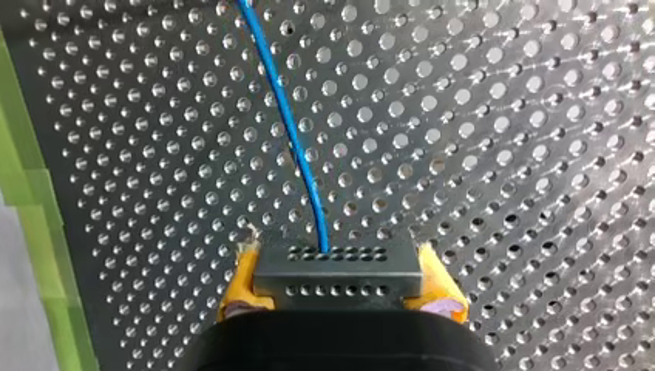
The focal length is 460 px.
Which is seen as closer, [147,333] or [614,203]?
[614,203]

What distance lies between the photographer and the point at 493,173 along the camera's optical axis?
0.948ft

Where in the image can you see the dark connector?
(337,271)

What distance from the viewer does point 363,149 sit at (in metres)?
0.302

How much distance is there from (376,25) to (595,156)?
15.0 cm

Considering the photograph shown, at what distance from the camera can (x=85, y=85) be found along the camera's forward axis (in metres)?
0.335

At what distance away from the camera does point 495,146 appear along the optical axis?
0.283 metres

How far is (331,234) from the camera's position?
0.321 meters

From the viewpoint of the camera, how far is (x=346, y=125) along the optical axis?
0.300 meters

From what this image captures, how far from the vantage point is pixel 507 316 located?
308 millimetres

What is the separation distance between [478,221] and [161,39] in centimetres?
24.2

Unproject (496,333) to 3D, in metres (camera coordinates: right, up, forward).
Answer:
(0.112, -0.090, 0.313)

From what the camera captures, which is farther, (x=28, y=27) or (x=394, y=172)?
(x=28, y=27)

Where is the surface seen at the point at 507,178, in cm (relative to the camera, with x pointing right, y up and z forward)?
(10.9, 1.2, 28.6)

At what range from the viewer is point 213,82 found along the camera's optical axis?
12.41 inches

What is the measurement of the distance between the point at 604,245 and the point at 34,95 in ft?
1.330

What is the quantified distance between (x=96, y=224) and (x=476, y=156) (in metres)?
0.286

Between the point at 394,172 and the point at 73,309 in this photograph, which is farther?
the point at 73,309
